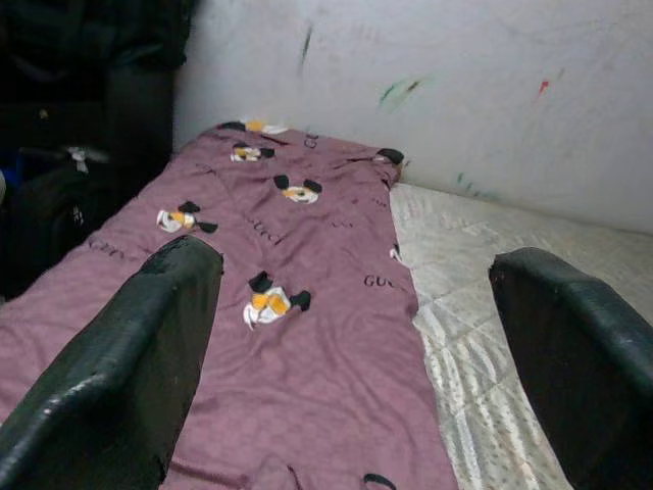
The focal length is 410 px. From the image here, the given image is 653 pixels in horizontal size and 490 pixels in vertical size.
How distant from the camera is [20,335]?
0.54 meters

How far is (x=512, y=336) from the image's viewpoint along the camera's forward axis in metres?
0.10

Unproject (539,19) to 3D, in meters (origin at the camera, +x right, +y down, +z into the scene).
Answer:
(0.591, -0.610, 1.165)

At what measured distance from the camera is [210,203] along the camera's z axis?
3.057ft

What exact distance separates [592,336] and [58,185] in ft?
3.74

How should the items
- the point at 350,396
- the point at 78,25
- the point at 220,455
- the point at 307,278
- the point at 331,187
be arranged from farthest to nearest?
the point at 331,187
the point at 78,25
the point at 307,278
the point at 350,396
the point at 220,455

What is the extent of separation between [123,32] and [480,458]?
1038 mm

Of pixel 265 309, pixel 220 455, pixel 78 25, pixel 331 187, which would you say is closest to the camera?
pixel 220 455

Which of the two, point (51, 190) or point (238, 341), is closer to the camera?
point (238, 341)

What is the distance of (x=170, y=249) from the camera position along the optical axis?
0.09 m

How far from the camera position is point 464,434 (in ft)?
1.81

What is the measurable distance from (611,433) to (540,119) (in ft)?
4.65

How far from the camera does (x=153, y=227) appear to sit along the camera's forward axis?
0.82 meters

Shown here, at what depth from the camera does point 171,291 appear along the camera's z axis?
7.1cm

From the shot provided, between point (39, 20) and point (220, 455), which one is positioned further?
point (39, 20)

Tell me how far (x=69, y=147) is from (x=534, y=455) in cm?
115.8

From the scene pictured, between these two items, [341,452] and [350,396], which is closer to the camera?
[341,452]

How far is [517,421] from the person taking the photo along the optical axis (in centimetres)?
58.9

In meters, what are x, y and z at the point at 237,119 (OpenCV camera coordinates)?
(-0.283, -0.378, 1.326)

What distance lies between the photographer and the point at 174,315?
71 mm

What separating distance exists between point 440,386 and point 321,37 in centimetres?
102.0

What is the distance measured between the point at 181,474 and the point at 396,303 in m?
0.42

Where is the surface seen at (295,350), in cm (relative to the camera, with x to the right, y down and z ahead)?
(-4.5, 15.9, 59.9)
